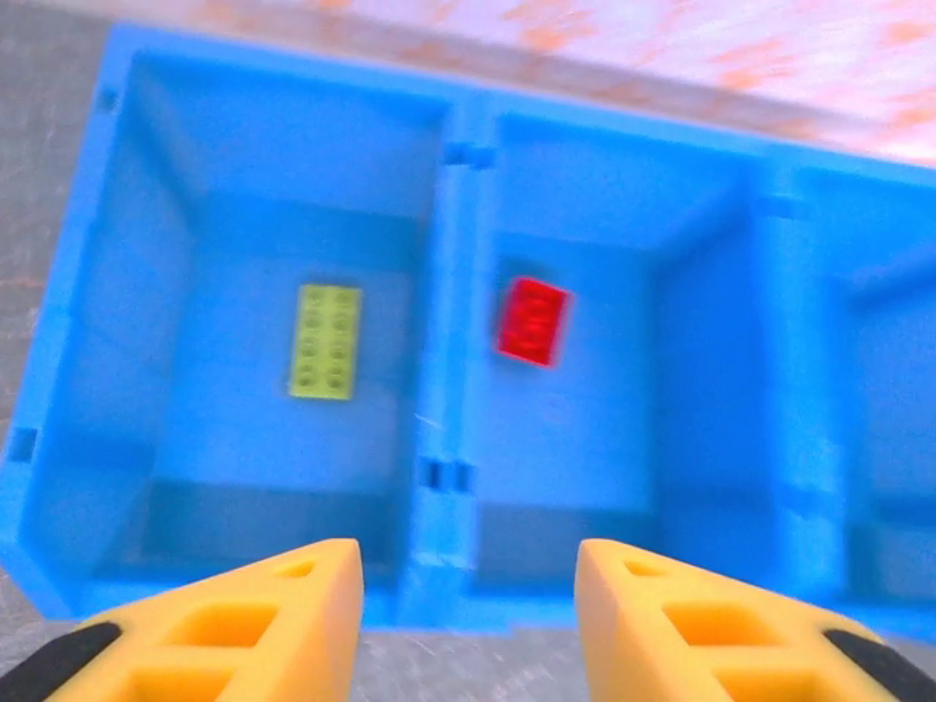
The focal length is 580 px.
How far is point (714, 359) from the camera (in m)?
0.297
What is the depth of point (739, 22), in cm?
35.6
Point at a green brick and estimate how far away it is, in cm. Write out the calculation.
Location: (325, 341)
Endpoints: (320, 398), (329, 285)
Apparent size = √((329 - 320)² + (398 - 285)²) = 113 px
Physical size ≈ 6.4 cm
Depth = focal length × physical size / apparent size = 580 × 6.4 / 113 = 32.8 cm
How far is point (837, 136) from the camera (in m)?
0.447
